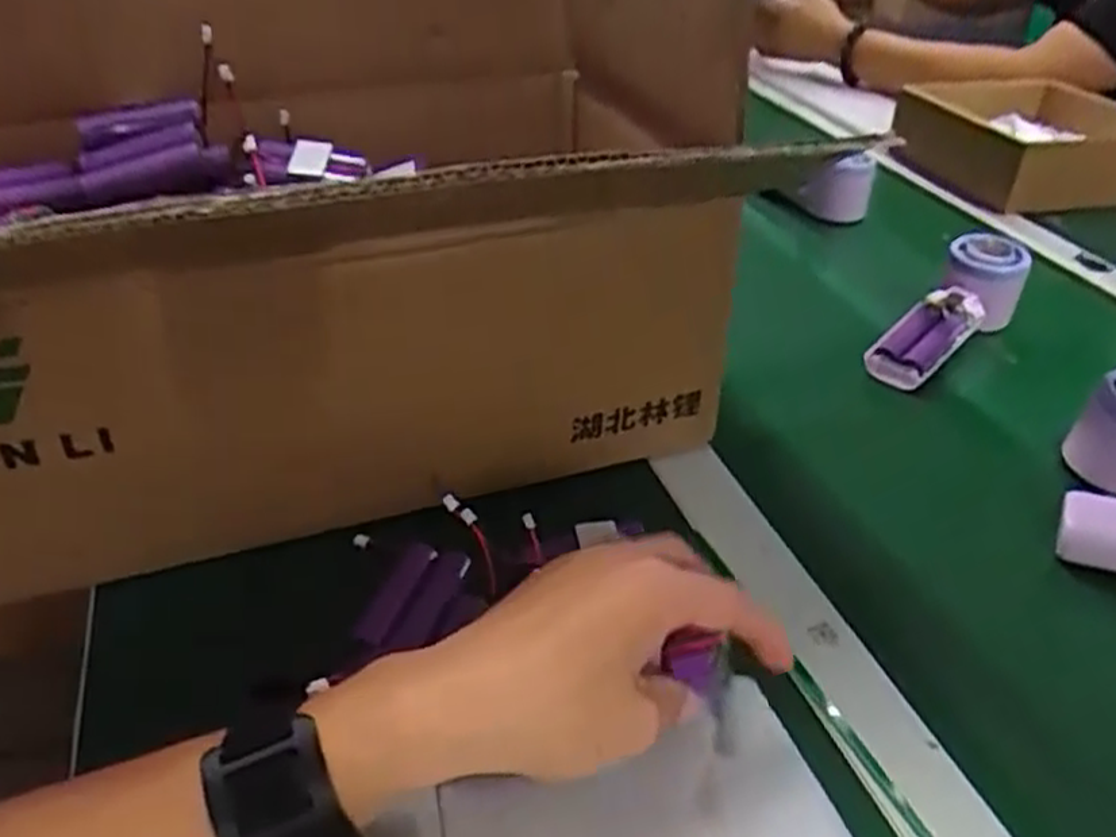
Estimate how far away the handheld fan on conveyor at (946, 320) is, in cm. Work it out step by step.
Edge pixels: (1011, 239), (895, 388)
Actual span ~ 14.1 cm
Span in pixels = sqrt((1011 - 895)**2 + (388 - 239)**2) = 189 px
Focal length ~ 910 px
Depth = focal length * actual span / span in pixels = 910 * 14.1 / 189 = 67.9 cm
